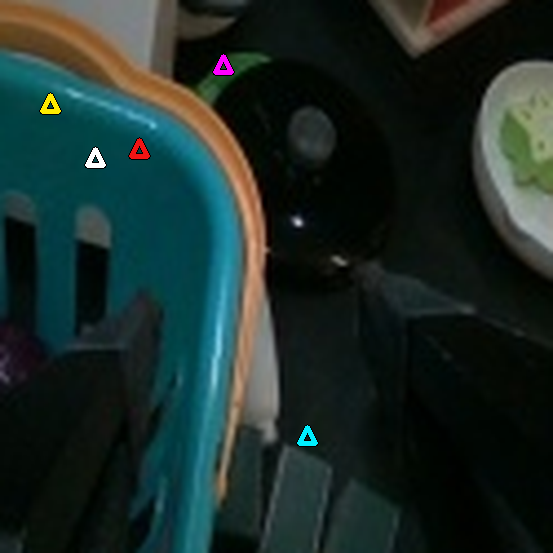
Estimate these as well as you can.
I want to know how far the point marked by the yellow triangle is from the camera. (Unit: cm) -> 23.0 cm
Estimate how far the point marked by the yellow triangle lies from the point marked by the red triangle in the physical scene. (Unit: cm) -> 3.2 cm
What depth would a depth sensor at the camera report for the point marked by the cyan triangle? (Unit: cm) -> 32.8 cm
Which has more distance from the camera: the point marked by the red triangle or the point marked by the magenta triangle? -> the point marked by the magenta triangle
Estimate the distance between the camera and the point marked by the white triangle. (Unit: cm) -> 23.9 cm
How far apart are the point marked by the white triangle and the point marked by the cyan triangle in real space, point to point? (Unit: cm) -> 14.6 cm
